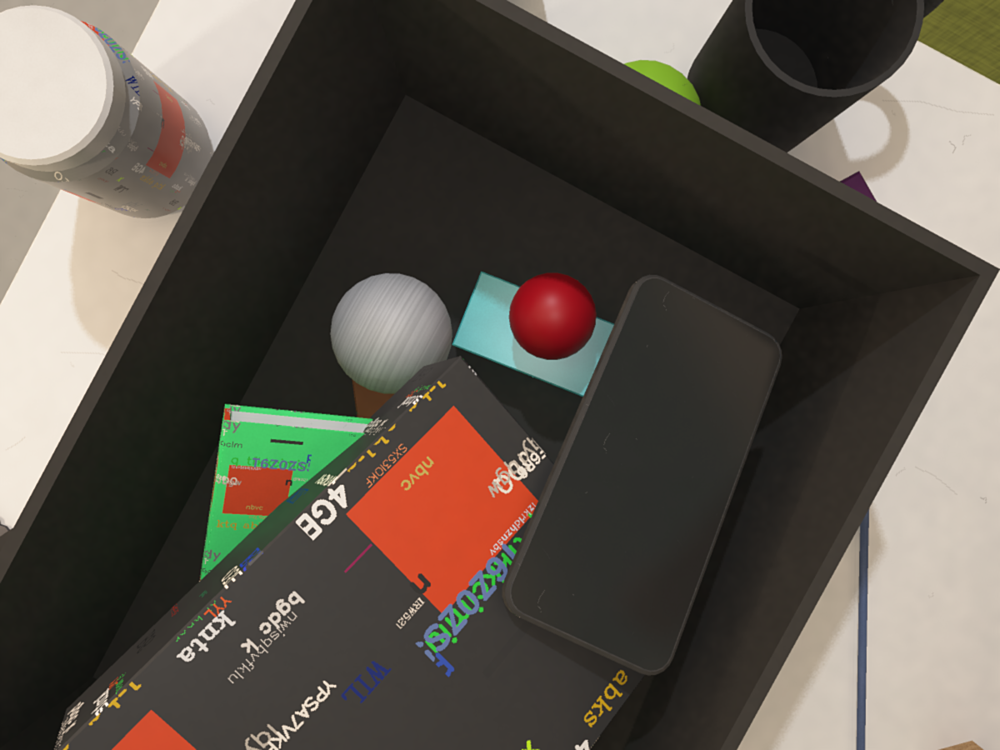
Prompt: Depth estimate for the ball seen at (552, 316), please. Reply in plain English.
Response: The ball seen at (552, 316) sits 37.0 centimeters from the camera.

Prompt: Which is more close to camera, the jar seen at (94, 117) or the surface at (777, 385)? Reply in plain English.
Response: Of the jar seen at (94, 117) and the surface at (777, 385), the lower depth value goes to the jar seen at (94, 117).

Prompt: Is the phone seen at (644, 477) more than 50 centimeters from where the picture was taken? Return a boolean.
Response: false

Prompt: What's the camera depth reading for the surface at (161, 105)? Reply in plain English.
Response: The picture puts the surface at (161, 105) at a depth of 37.6 centimeters.

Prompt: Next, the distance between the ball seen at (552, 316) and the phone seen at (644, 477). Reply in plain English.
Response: The ball seen at (552, 316) and the phone seen at (644, 477) are 9.7 centimeters apart.

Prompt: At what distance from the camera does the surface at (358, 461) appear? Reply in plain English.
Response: The camera is separated from the surface at (358, 461) by 27.8 centimeters.

